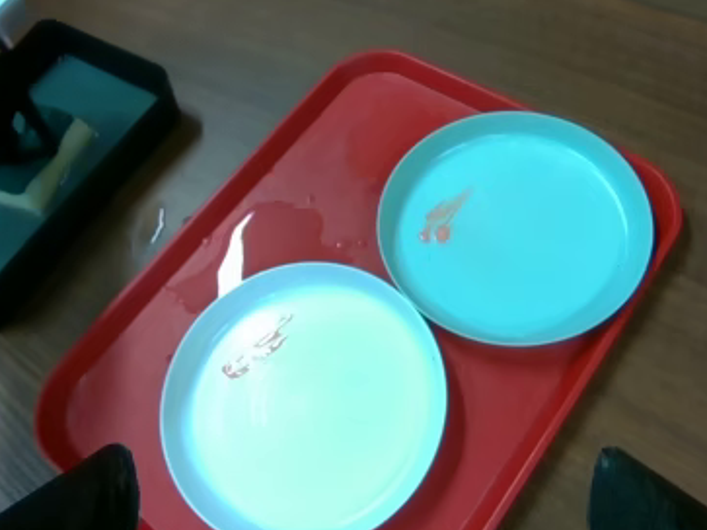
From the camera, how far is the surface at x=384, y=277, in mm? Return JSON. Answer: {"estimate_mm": 448}
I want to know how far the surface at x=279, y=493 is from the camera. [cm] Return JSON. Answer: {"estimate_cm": 39.3}
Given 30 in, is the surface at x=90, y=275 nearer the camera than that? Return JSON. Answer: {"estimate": true}
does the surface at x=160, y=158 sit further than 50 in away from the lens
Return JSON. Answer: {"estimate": false}
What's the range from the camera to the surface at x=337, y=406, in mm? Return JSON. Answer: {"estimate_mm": 411}
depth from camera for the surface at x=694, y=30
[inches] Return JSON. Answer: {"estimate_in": 19.7}
